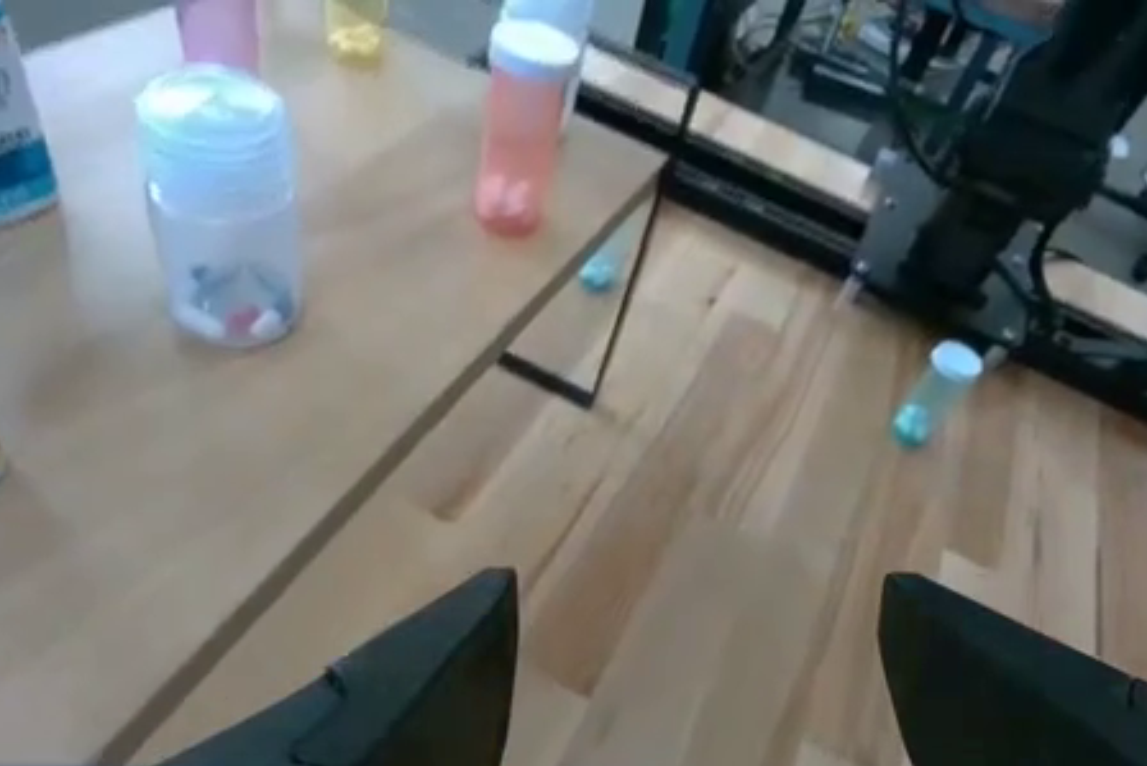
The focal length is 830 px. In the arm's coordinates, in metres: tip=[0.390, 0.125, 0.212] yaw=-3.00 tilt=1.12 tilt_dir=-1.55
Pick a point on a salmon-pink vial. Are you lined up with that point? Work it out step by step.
Salmon-pink vial: at (528, 47)
Going straight down, the gripper lands: below the picture
Offset right in the picture ≈ -0.042 m
Offset up in the picture ≈ 0.193 m
Picture right, in the arm's axes = (cos(yaw), sin(yaw)) = (cos(-3.00), sin(-3.00)) = (-0.990, -0.141)
Picture up, in the arm's axes = (-sin(yaw), cos(yaw)) = (0.141, -0.990)
Move = offset right × picture right + offset up × picture up = -0.042 × (-0.990, -0.141) + 0.193 × (0.141, -0.990) = (0.069, -0.185) m
Target = tip + move = (0.390, 0.125) + (0.069, -0.185) = (0.459, -0.060) m
Length of the move = √(0.069² + (-0.185)²) = 0.197 m
Lined up (within 0.02 m)? 0.197 ≥ 0.02, so no
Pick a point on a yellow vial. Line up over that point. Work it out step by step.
Yellow vial: at (364, 42)
Going straight down, the gripper lands: below the picture
Offset right in the picture ≈ -0.109 m
Offset up in the picture ≈ 0.288 m
Picture right, in the arm's axes = (cos(yaw), sin(yaw)) = (cos(-3.00), sin(-3.00)) = (-0.990, -0.141)
Picture up, in the arm's axes = (-sin(yaw), cos(yaw)) = (0.141, -0.990)
Move = offset right × picture right + offset up × picture up = -0.109 × (-0.990, -0.141) + 0.288 × (0.141, -0.990) = (0.149, -0.270) m
Target = tip + move = (0.390, 0.125) + (0.149, -0.270) = (0.539, -0.145) m
Length of the move = √(0.149² + (-0.270)²) = 0.308 m
Already lined up (within 0.02 m)? 0.308 ≥ 0.02, so no
